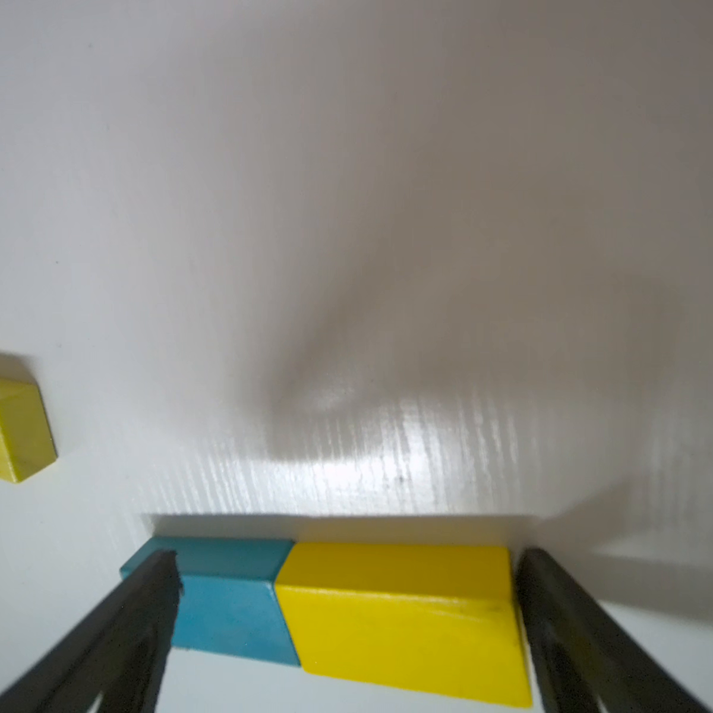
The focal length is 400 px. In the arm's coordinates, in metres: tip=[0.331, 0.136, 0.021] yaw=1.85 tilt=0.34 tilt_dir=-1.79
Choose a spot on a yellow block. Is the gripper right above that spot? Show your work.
Yellow block: at (401, 624)
Going straight down, the gripper lands at: (351, 557)
Gap right in the picture ≈ 0.014 m
Gap up in the picture ≈ -0.009 m
Picture right, in the arm's axes = (cos(yaw), sin(yaw)) = (cos(1.85), sin(1.85)) = (-0.276, 0.961)
Picture up, in the arm's axes = (-sin(yaw), cos(yaw)) = (-0.961, -0.276)
Move = gap right · picture right + gap up · picture up = 0.014 · (-0.276, 0.961) + (-0.009) · (-0.961, -0.276) = (0.005, 0.016) m
Goal = tip + move = (0.331, 0.136) + (0.005, 0.016) = (0.336, 0.152) m
Length of the move = √(0.005² + 0.016²) = 0.017 m
Lined up (within 0.02 m)? 0.017 < 0.02, so yes
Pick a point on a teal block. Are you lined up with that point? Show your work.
Teal block: at (230, 611)
Going straight down, the gripper lands at: (351, 557)
Gap right in the picture ≈ -0.034 m
Gap up in the picture ≈ -0.023 m
Picture right, in the arm's axes = (cos(yaw), sin(yaw)) = (cos(1.85), sin(1.85)) = (-0.276, 0.961)
Picture up, in the arm's axes = (-sin(yaw), cos(yaw)) = (-0.961, -0.276)
Move = gap right · picture right + gap up · picture up = -0.034 · (-0.276, 0.961) + (-0.023) · (-0.961, -0.276) = (0.031, -0.026) m
Goal = tip + move = (0.331, 0.136) + (0.031, -0.026) = (0.362, 0.110) m
Length of the move = √(0.031² + (-0.026)²) = 0.040 m
Lined up (within 0.02 m)? 0.040 ≥ 0.02, so no
